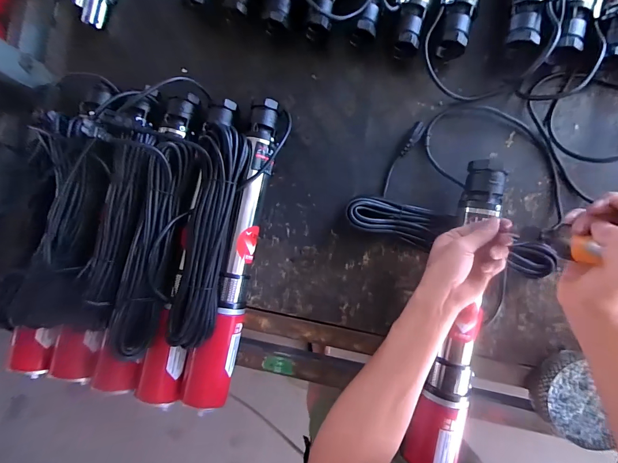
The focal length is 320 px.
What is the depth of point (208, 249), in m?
0.47
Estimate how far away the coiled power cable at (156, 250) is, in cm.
50.2
